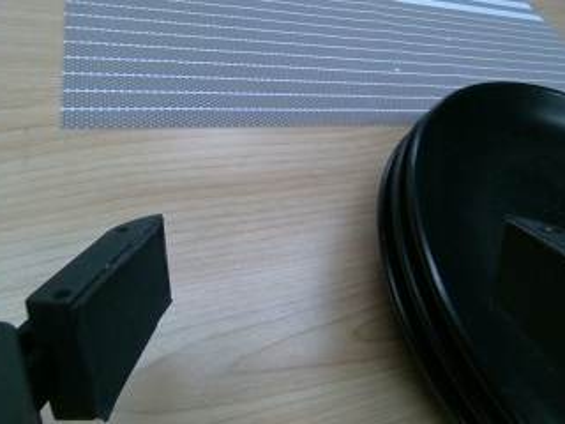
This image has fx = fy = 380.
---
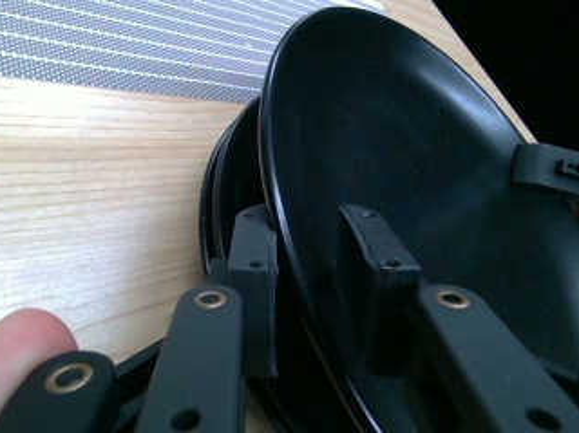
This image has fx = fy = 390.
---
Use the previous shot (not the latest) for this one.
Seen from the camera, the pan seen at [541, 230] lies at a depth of 8.1 cm.
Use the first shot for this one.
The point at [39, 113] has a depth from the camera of 17.4 cm.
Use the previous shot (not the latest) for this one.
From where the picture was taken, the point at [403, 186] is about 14.4 cm away.
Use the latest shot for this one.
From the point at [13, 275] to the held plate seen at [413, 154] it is 18.1 cm.
